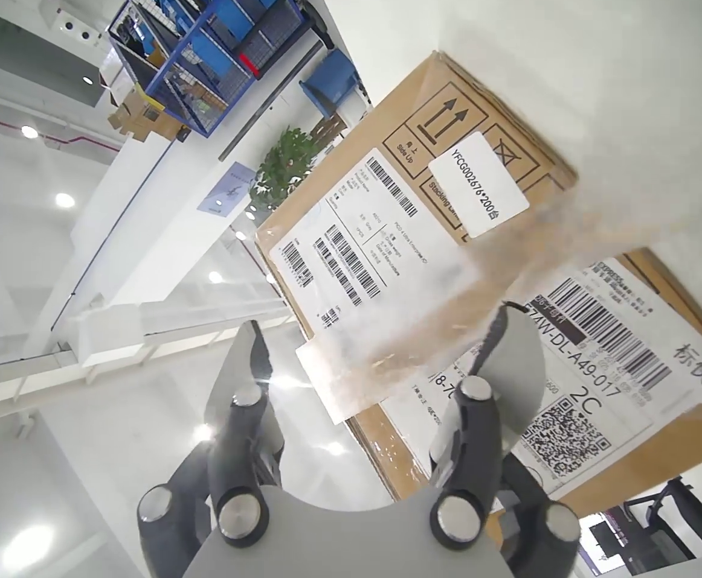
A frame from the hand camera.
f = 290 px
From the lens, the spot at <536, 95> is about 13.7 centimeters away.
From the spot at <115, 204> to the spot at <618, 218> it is 423.4 centimeters.
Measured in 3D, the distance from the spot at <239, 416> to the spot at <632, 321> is 16.6 centimeters.
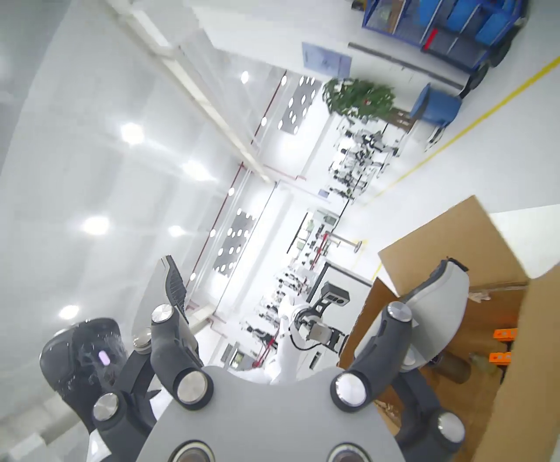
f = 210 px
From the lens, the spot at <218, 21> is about 277.4 centimeters away.
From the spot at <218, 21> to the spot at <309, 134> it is 344.7 centimeters.
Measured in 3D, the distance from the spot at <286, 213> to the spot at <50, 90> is 499.6 centimeters.
